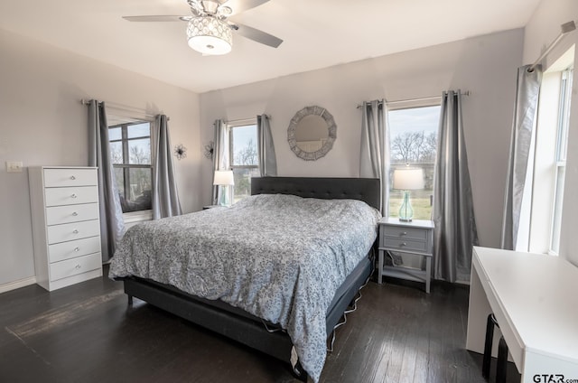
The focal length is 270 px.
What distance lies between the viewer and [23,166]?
2867 mm

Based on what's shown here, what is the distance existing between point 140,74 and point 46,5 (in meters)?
1.58

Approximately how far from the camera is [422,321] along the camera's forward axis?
2221mm

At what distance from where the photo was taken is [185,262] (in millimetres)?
1985

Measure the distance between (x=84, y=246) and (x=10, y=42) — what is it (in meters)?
2.23

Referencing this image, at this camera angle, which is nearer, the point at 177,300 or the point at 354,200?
the point at 177,300

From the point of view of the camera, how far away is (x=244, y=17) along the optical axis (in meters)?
2.42

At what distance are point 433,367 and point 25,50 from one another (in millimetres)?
4687

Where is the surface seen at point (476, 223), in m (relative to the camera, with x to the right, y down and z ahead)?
(2.02, 0.35, 2.86)

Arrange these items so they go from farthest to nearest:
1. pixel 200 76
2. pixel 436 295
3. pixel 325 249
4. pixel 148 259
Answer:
pixel 200 76 → pixel 436 295 → pixel 148 259 → pixel 325 249

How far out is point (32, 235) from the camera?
9.75 feet

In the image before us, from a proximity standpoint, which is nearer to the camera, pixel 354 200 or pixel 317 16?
pixel 317 16

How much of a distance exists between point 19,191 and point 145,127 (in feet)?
5.67

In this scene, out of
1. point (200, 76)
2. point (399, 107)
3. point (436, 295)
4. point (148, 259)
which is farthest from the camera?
point (200, 76)

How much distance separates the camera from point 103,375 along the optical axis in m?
1.65

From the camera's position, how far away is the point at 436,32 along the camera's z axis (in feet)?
8.87

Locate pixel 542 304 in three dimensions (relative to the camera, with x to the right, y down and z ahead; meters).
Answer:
(0.96, 0.43, 1.00)

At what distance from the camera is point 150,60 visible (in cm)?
340

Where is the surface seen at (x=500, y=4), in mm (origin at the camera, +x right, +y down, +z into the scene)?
(1791, -1578, 2250)

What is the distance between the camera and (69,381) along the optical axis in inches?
63.0

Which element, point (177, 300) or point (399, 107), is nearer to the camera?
point (177, 300)

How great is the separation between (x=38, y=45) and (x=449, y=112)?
4.51 meters

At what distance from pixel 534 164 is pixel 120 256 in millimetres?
3670
